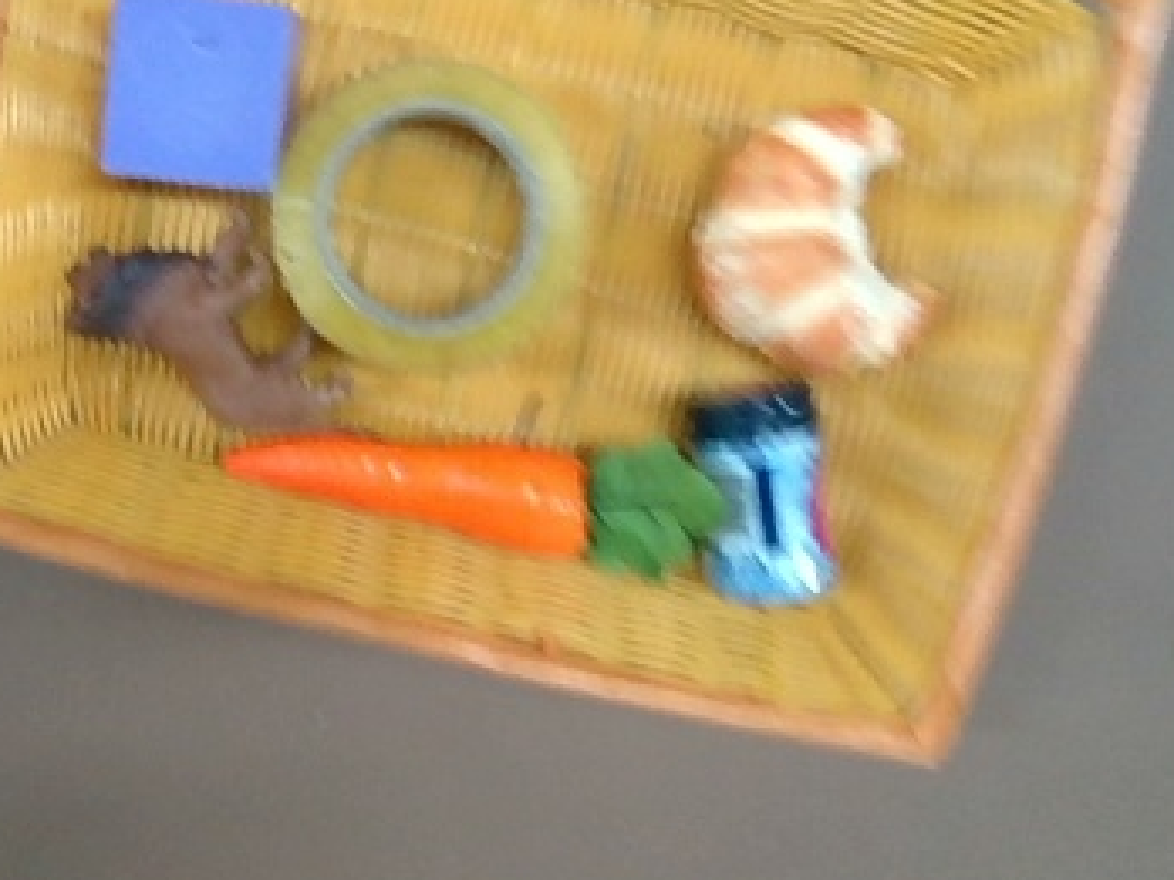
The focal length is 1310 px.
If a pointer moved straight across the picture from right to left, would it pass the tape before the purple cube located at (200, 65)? yes
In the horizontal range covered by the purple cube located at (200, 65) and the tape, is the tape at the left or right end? right
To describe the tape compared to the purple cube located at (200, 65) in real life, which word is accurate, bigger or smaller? bigger
